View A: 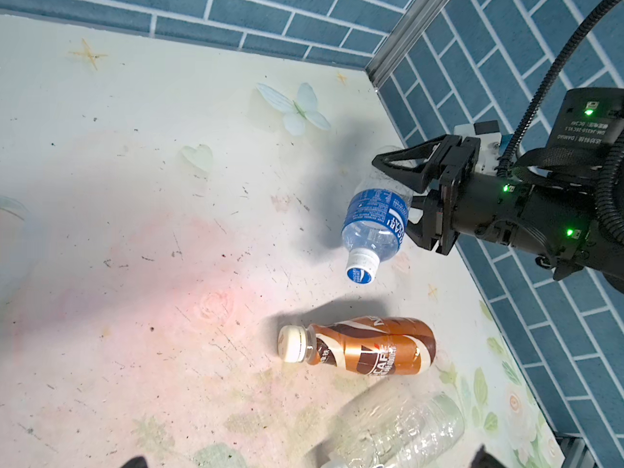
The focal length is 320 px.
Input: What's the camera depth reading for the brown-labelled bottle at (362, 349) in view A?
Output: Along the camera's viewing axis, the brown-labelled bottle at (362, 349) in view A is 12.1 in out.
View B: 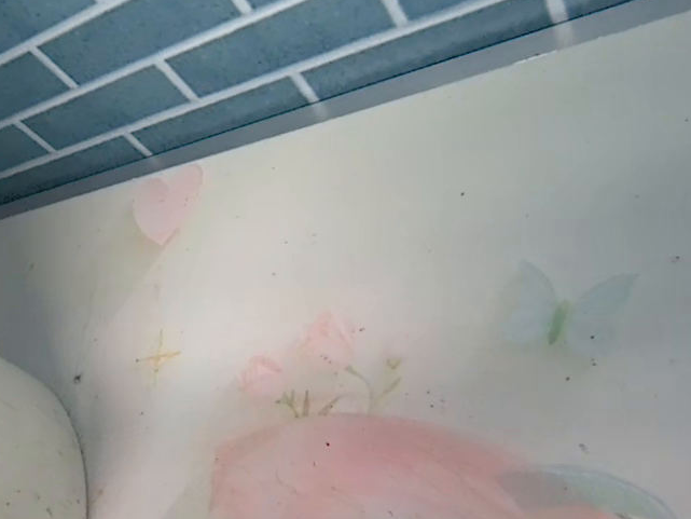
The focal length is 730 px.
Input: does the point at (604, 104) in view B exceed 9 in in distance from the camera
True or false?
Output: true
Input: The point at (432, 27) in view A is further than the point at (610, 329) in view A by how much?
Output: The point at (432, 27) in view A is farther from the camera than the point at (610, 329) in view A by 5.7 in.
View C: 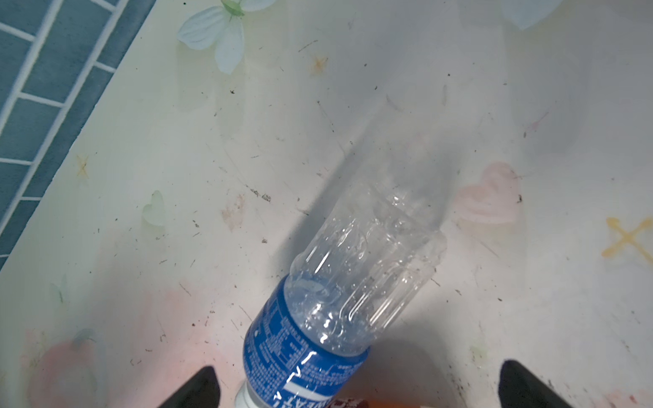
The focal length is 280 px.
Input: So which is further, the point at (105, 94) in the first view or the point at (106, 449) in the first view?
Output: Comparing the point at (105, 94) in the first view with the point at (106, 449) in the first view, the object at greater depth is the point at (105, 94) in the first view.
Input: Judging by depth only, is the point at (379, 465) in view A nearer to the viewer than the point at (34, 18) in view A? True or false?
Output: true
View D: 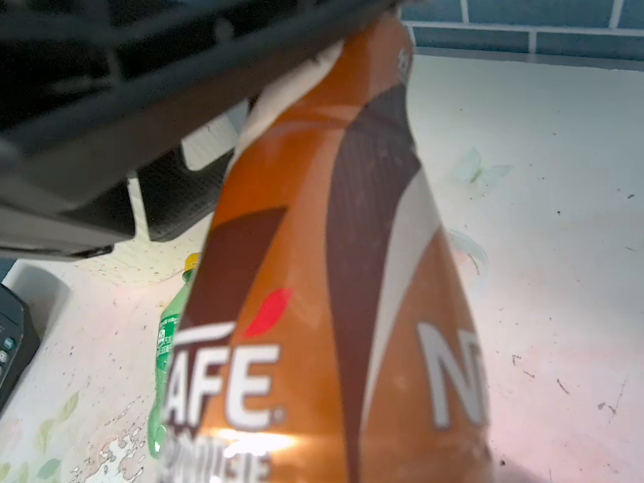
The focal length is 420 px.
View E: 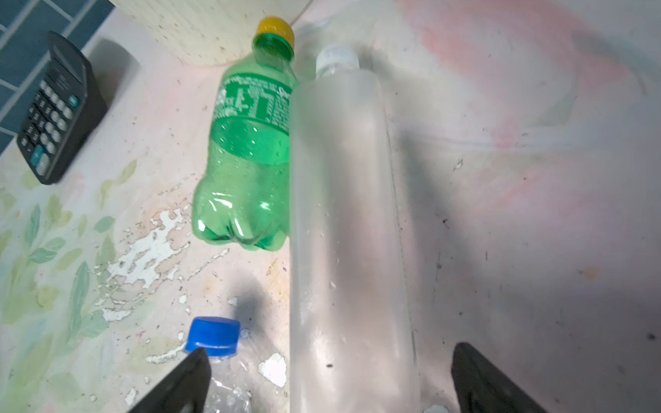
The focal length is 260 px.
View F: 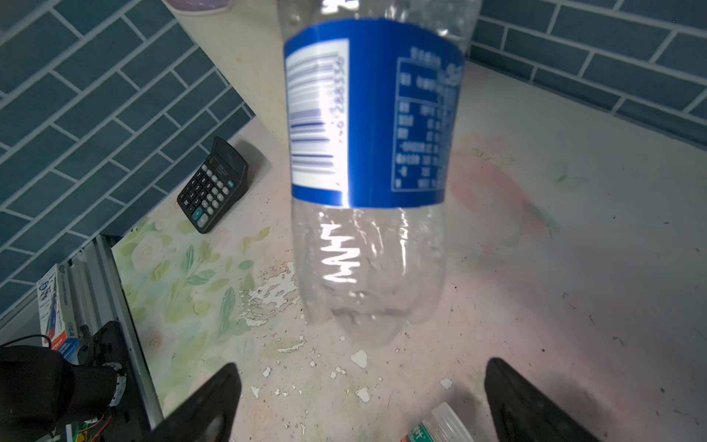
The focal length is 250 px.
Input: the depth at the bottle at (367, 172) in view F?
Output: The bottle at (367, 172) in view F sits 2.7 in from the camera.
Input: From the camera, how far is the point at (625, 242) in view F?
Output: The distance from the camera to the point at (625, 242) in view F is 11.2 in.
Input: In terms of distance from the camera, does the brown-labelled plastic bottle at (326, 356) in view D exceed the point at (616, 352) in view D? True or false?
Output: false
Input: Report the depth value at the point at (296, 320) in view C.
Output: Looking through the camera, the point at (296, 320) in view C is about 5.7 in away.
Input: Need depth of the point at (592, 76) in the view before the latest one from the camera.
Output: Looking through the camera, the point at (592, 76) in the view before the latest one is about 6.4 in away.
